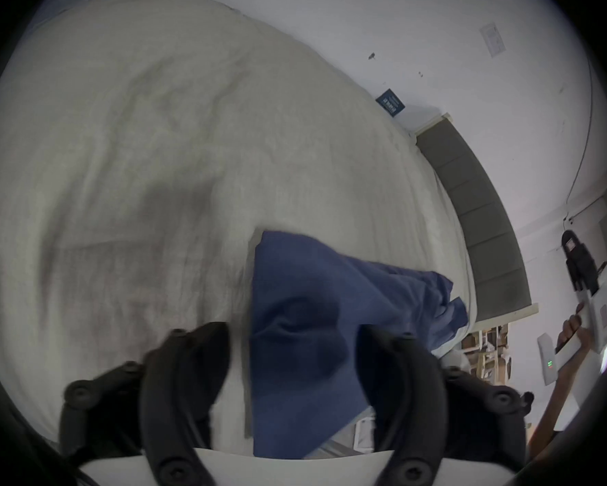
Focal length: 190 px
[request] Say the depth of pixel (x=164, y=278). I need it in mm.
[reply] Approximately 91 mm
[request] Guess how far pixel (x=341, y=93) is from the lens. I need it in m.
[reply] Approximately 0.415 m
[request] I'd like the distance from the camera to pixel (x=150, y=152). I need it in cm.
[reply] Approximately 10.0 cm
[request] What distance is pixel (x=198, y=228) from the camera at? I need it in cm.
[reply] Approximately 11.3 cm
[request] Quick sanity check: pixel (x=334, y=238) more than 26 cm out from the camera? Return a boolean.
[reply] False
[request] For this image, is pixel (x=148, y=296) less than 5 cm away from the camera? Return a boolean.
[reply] False
